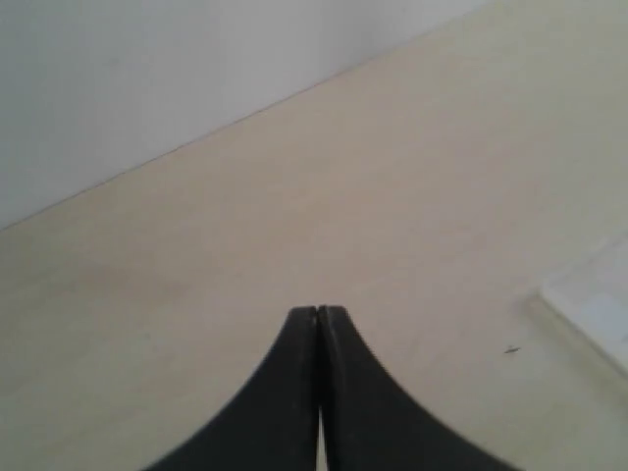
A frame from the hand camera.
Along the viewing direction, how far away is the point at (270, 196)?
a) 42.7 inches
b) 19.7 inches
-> b) 19.7 inches
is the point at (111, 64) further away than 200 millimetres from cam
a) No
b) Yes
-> b) Yes
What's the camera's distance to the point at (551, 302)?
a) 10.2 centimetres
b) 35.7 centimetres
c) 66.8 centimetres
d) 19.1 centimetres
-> b) 35.7 centimetres
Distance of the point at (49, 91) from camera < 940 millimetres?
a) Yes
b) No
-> a) Yes
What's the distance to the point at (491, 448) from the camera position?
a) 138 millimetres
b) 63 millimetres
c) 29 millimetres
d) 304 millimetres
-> d) 304 millimetres
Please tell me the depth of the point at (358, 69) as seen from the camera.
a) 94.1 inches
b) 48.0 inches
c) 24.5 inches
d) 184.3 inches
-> c) 24.5 inches
